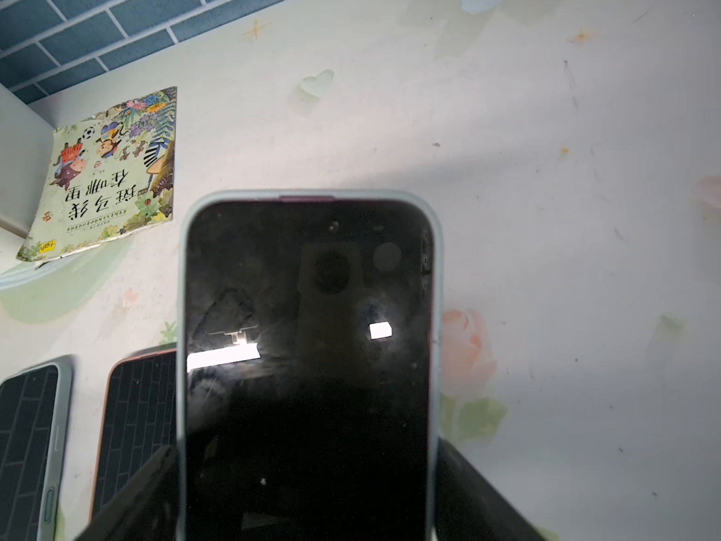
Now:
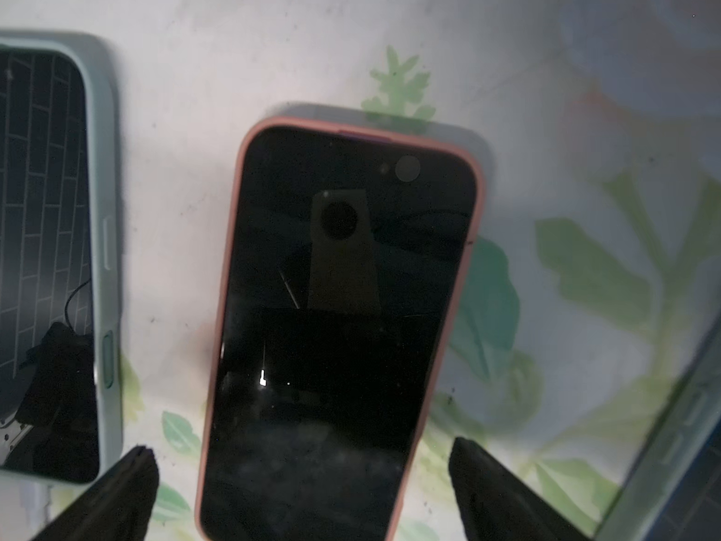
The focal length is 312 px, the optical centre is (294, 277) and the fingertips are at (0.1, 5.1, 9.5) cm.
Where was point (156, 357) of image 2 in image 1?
[74, 499]
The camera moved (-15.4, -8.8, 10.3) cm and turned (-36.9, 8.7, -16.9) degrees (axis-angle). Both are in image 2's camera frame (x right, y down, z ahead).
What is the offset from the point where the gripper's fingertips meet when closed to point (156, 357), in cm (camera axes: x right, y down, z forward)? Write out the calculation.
Same point in image 1: (74, 499)
Lens distortion: small, but non-square pixels can throw off triangulation
Estimated depth ~ 12.2 cm
Right of the camera ~ -5.4 cm
Down from the camera ~ 2.9 cm
From the fingertips = (right, down, depth) - fingertips = (-5.4, 2.9, 12.2) - (0.1, 5.1, 9.5) = (-5.5, -2.2, 2.7) cm
Is that point where the fingertips would close? no
